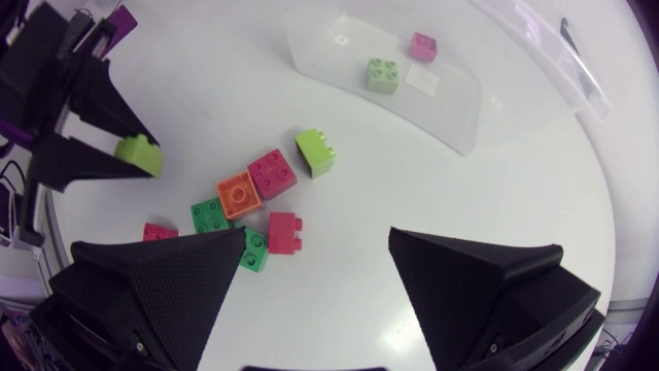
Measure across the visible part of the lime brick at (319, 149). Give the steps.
True size ≈ 2.2 cm
Edges: (303, 157), (328, 145)
Apparent size = sqrt((328 - 303)^2 + (157 - 145)^2) = 28 px
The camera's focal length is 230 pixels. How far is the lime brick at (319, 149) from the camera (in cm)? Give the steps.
Distance from the camera = focal length * true size / apparent size = 230 * 2.2 / 28 = 18.1 cm
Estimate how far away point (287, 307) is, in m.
0.180
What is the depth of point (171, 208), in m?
0.200
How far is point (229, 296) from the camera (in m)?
0.180
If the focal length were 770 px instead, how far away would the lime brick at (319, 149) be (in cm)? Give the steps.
Distance from the camera = focal length * true size / apparent size = 770 * 2.2 / 28 = 60.5 cm
